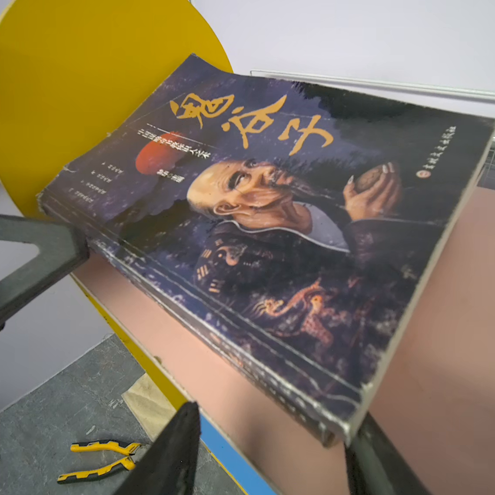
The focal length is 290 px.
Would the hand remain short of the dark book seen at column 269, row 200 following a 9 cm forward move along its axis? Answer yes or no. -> no
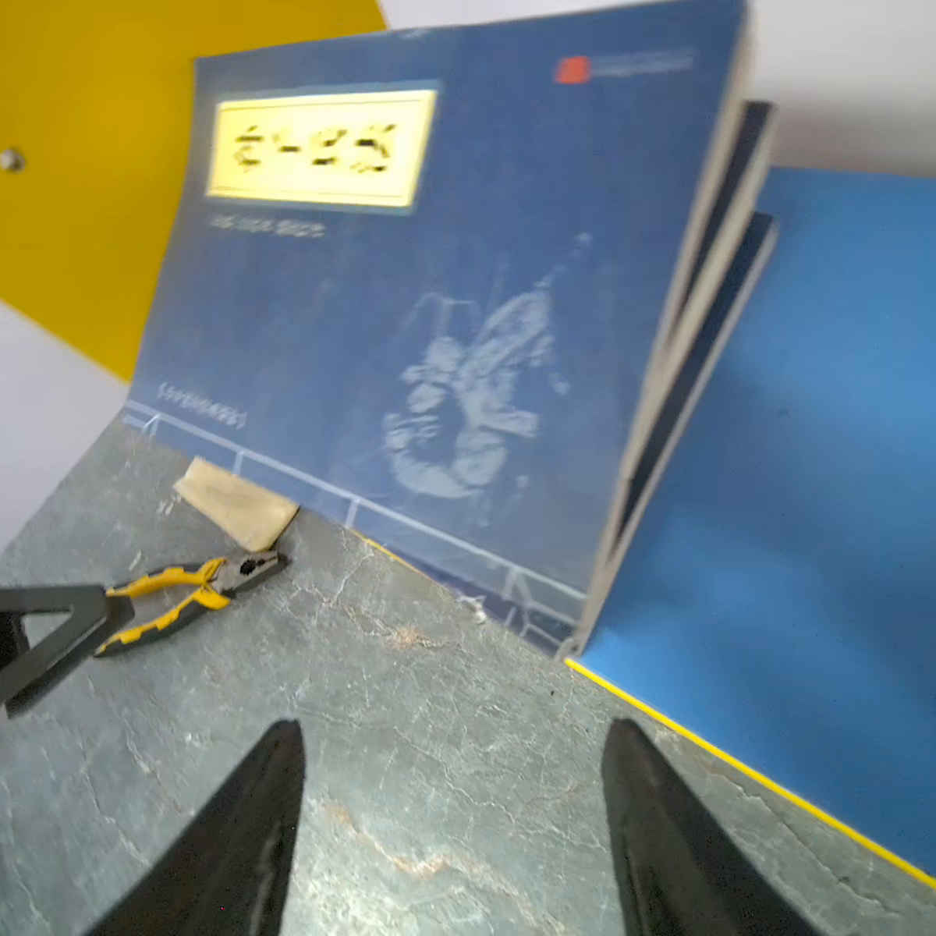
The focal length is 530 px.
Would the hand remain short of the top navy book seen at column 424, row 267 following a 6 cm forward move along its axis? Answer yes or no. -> yes
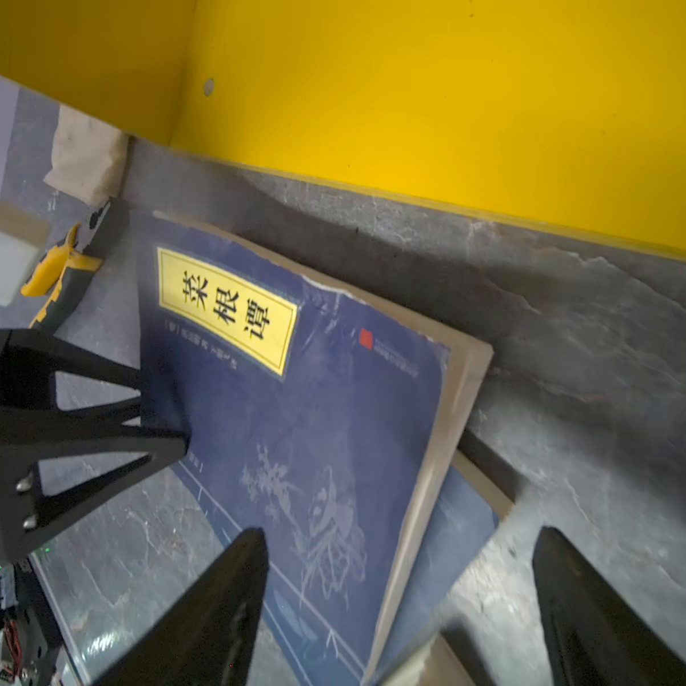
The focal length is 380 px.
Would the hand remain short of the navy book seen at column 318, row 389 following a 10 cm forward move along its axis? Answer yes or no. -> no
